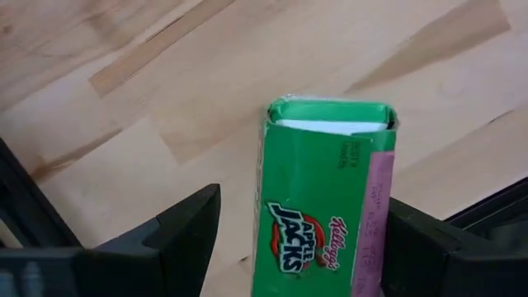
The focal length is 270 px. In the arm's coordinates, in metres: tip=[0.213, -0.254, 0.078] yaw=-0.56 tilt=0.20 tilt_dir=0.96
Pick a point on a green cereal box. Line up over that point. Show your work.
Green cereal box: pixel (328, 137)
Spot straight below the gripper: (290, 197)
Gap right in the image ≈ 0.006 m
Gap up in the image ≈ 0.028 m
Image right, in the arm's axes = (cos(yaw), sin(yaw)) = (cos(-0.56), sin(-0.56)) = (0.847, -0.531)
Image up, in the arm's axes = (-sin(yaw), cos(yaw)) = (0.531, 0.847)
Move = gap right * image right + gap up * image up = 0.006 * (0.847, -0.531) + 0.028 * (0.531, 0.847) = (0.020, 0.021) m
Target = tip + move = (0.213, -0.254) + (0.020, 0.021) = (0.233, -0.233) m
Length of the move = sqrt(0.020^2 + 0.021^2) = 0.029 m
Already lined up (within 0.02 m)? 0.029 >= 0.02, so no
